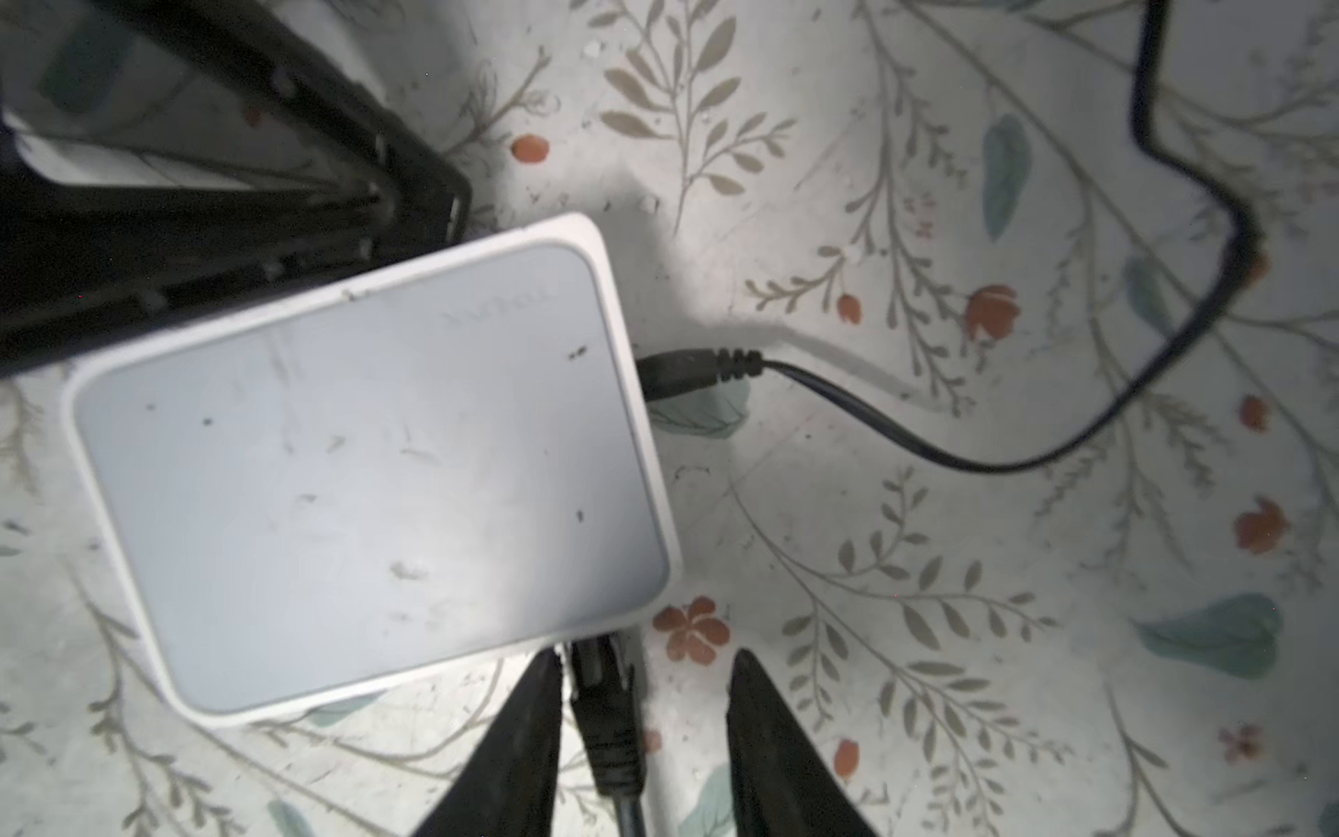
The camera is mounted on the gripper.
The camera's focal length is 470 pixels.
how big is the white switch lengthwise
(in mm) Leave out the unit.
104

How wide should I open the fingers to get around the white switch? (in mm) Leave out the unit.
69

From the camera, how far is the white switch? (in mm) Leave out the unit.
85

